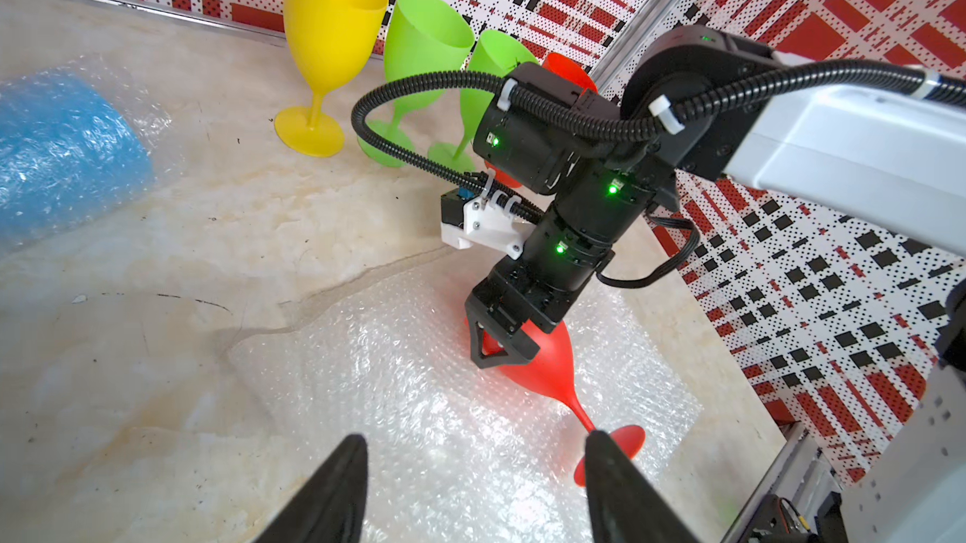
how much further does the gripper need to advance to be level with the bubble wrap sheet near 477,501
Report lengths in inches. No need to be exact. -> Looks like 5 inches.
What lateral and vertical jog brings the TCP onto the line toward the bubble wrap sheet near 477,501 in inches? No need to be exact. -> The move is 0 inches to the right and 9 inches down.
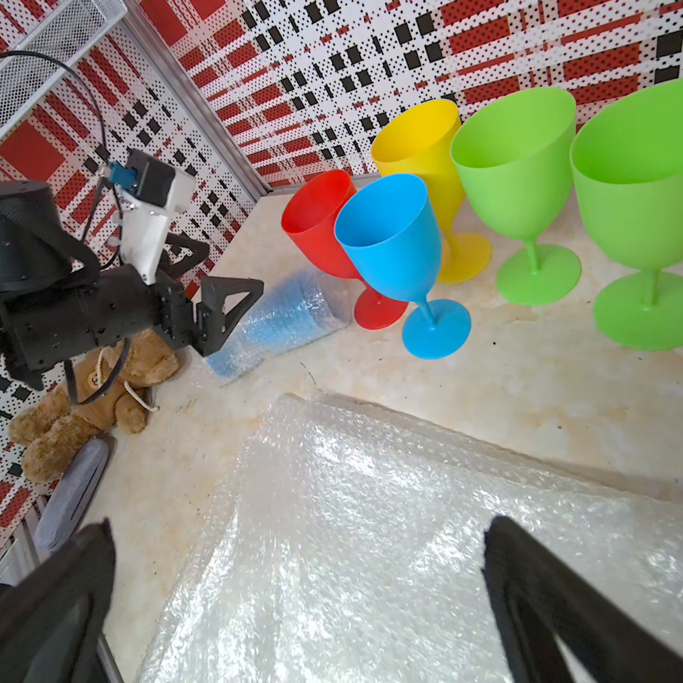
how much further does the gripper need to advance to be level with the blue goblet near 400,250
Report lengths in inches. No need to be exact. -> Looks like 10 inches.
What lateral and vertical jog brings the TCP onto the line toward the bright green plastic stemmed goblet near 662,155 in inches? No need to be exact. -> The move is 9 inches to the right and 3 inches up.
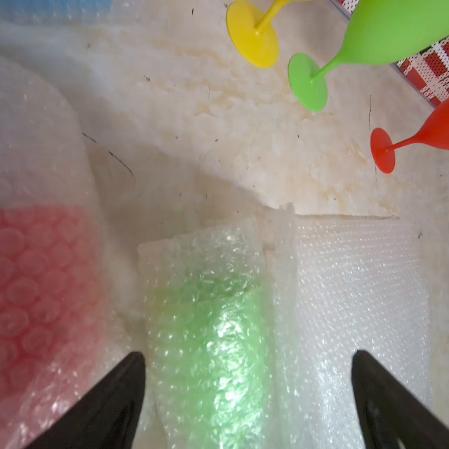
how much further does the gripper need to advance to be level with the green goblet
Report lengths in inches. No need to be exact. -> Looks like 9 inches.
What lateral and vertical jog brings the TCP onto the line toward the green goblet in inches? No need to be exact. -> The move is 5 inches to the right and 5 inches up.
